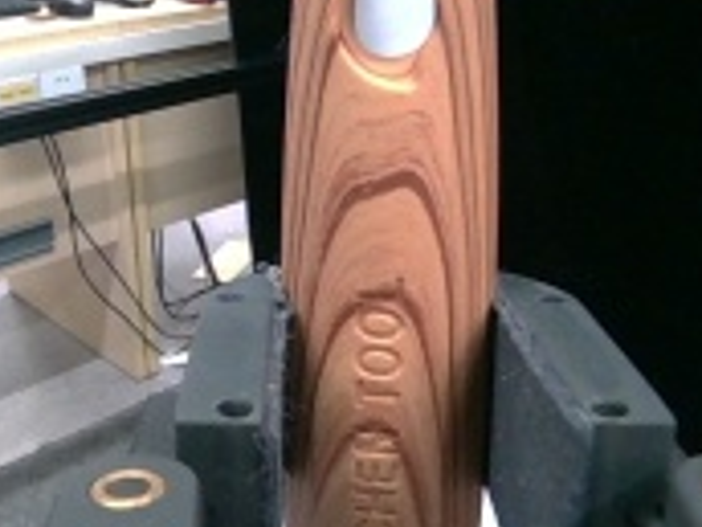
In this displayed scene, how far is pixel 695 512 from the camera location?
0.068 meters

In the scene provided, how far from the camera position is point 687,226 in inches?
45.82

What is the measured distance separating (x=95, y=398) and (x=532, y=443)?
1754mm

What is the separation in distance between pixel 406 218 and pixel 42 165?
1508 mm

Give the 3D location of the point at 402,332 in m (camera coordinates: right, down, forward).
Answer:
(0.005, 0.008, 0.096)

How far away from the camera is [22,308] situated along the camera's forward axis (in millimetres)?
2034

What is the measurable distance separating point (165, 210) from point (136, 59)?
0.321 m

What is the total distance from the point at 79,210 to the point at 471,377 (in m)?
1.563

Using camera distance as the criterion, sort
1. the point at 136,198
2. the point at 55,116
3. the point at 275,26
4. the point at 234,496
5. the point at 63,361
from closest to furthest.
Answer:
the point at 234,496, the point at 55,116, the point at 275,26, the point at 136,198, the point at 63,361

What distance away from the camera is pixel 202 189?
69.21 inches

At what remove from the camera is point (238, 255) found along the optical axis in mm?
1963

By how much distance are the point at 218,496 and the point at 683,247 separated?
1188mm

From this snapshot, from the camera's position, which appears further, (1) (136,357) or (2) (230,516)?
(1) (136,357)

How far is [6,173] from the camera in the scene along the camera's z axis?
1452 mm

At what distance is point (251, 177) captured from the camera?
140.3cm

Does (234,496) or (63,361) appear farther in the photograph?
(63,361)

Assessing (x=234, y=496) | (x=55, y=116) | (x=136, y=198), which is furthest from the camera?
(x=136, y=198)

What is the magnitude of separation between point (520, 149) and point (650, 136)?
196 millimetres

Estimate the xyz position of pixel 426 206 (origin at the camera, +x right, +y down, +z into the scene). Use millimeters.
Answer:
(8, -6, 95)

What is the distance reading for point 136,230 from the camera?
66.00 inches

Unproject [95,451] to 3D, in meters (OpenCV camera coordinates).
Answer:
(-0.470, 0.345, 1.586)

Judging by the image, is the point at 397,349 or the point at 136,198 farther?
the point at 136,198

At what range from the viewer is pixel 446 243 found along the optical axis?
3.77 inches
